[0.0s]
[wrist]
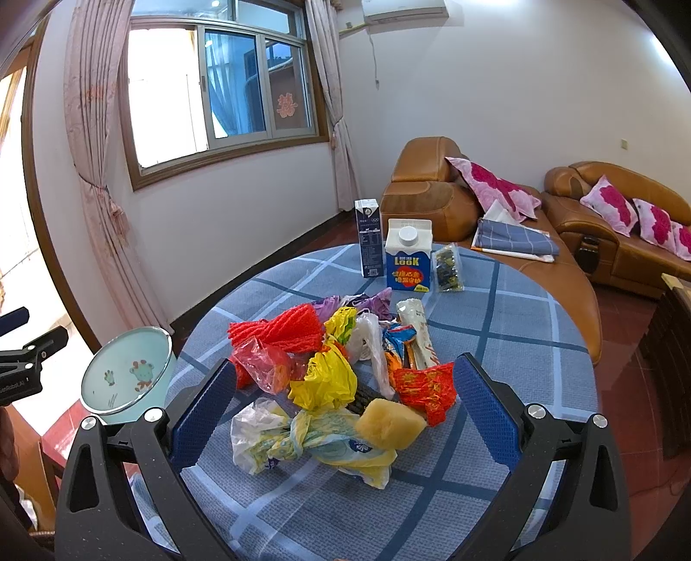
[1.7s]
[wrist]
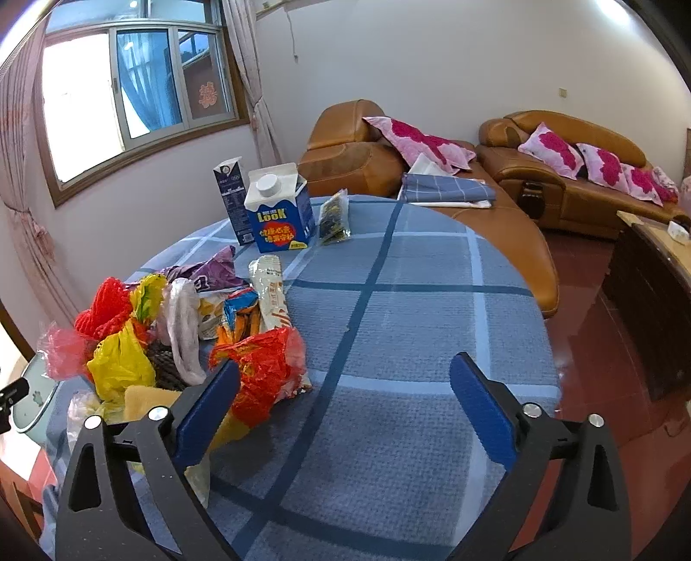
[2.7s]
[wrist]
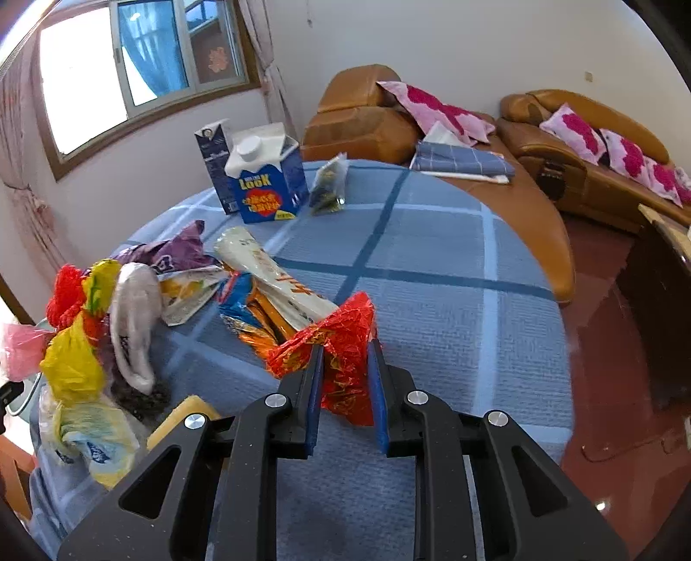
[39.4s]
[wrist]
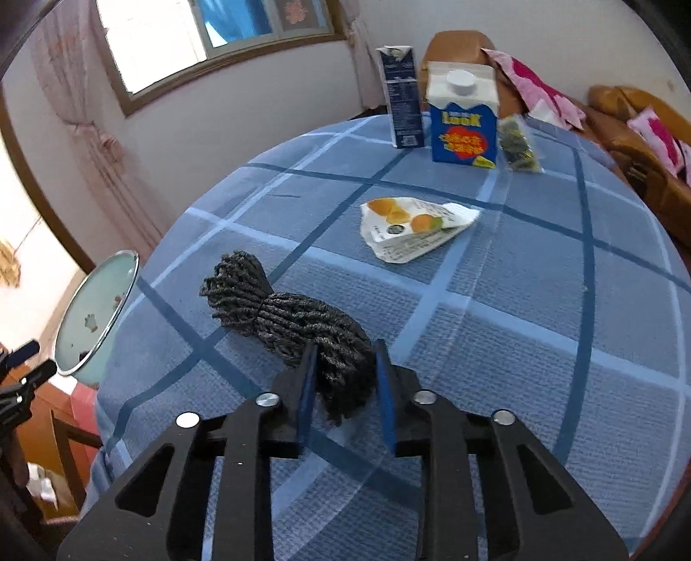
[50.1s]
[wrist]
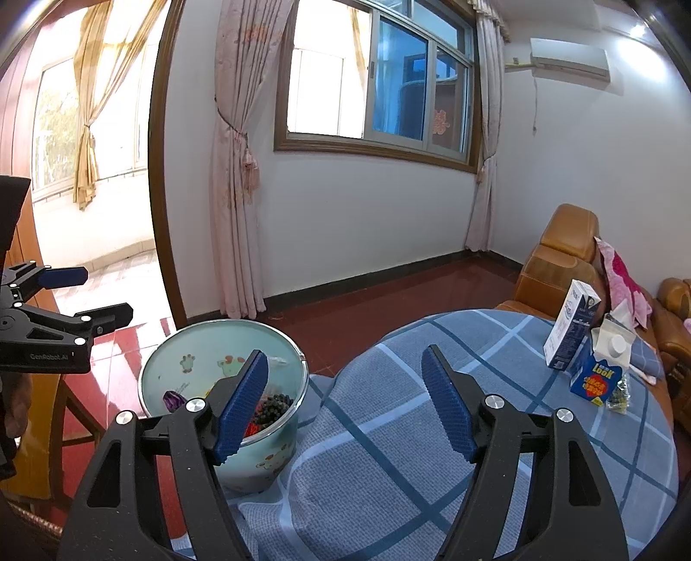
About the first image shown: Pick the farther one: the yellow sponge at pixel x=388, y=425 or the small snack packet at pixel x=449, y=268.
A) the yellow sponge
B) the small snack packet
B) the small snack packet
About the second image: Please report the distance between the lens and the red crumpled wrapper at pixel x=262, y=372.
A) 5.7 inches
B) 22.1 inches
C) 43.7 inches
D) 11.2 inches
A) 5.7 inches
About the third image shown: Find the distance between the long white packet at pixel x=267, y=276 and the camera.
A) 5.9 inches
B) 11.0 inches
A) 5.9 inches
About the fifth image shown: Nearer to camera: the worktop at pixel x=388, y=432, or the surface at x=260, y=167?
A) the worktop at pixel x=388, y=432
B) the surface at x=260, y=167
A) the worktop at pixel x=388, y=432
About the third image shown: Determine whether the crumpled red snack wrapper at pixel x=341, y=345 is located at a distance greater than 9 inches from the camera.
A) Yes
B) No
B) No
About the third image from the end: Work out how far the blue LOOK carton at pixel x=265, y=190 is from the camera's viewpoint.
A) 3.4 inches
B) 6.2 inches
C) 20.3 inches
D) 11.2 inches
D) 11.2 inches
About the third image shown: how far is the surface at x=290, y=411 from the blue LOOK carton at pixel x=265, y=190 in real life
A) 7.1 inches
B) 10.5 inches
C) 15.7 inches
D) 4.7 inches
B) 10.5 inches
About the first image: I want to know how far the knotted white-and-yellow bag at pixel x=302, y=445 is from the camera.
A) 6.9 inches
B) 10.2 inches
A) 6.9 inches
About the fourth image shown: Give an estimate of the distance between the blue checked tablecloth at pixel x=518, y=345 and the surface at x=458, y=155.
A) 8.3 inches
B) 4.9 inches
A) 8.3 inches
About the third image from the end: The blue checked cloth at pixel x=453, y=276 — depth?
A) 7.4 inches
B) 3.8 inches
A) 7.4 inches
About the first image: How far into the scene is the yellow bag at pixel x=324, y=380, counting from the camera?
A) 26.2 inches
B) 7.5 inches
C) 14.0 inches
B) 7.5 inches
